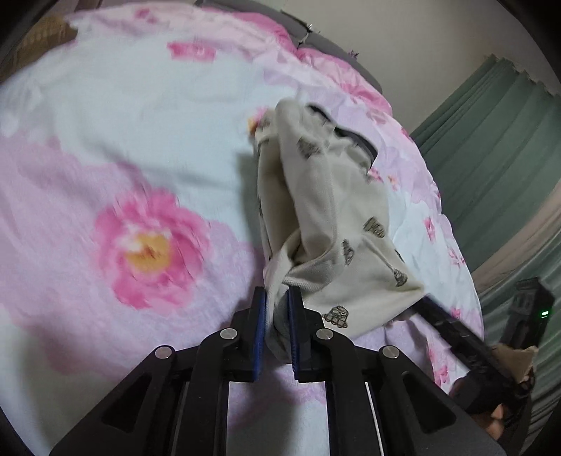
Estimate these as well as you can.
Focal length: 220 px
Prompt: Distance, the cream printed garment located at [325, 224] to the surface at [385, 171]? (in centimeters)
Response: 37.5 cm

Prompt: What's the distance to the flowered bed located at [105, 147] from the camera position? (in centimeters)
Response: 10.4 cm

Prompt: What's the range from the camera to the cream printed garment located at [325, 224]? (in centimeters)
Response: 11.6 cm

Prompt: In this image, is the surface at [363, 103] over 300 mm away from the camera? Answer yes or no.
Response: yes

